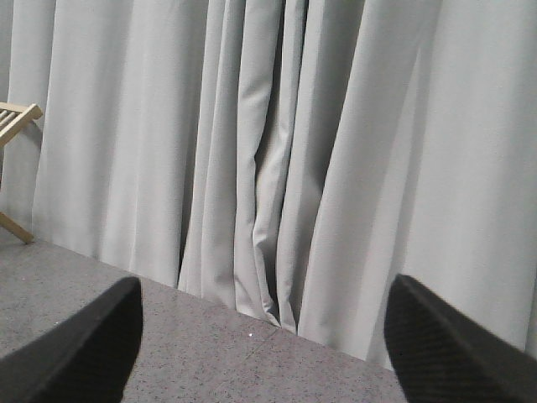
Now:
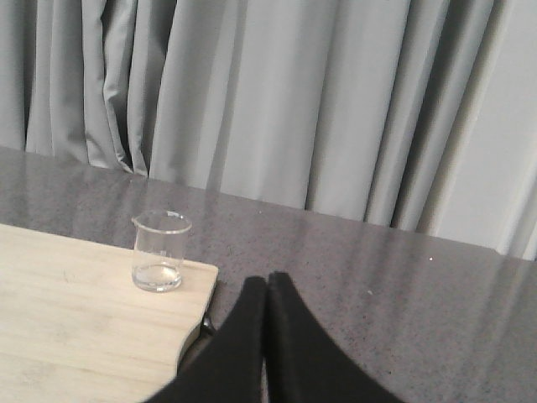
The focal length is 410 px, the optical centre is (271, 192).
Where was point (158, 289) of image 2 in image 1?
out of view
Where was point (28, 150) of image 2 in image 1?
[180, 289]
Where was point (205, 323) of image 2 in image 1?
out of view
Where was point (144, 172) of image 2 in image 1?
[292, 328]
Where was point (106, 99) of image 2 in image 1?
[255, 244]
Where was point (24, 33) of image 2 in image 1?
[185, 171]
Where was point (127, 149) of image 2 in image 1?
[276, 299]
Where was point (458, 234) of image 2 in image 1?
out of view
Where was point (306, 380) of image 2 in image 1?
on the gripper
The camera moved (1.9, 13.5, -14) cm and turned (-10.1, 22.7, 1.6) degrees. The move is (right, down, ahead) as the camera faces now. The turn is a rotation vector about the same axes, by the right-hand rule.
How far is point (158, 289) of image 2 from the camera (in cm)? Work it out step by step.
Match in image 1: out of view, so can't triangulate
Estimated depth ~ 36.8 cm
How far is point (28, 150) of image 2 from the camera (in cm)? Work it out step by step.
Match in image 1: (180, 289)
Lens distortion: small
Corrected for the turn = (180, 289) rotated by (10.1, -22.7, -1.6) degrees = (-10, 230)
Shift in y = 230 - 150 = 80 px
Pixels from centre = 230 - 192 = 38 px
Depth = (focal length * move down - pixels from centre * move ahead) / shift = (410 * 13.5 - 38 * (-14)) / 80 = (5535 - (-532)) / 80 = 6067 / 80 = 75.8 cm
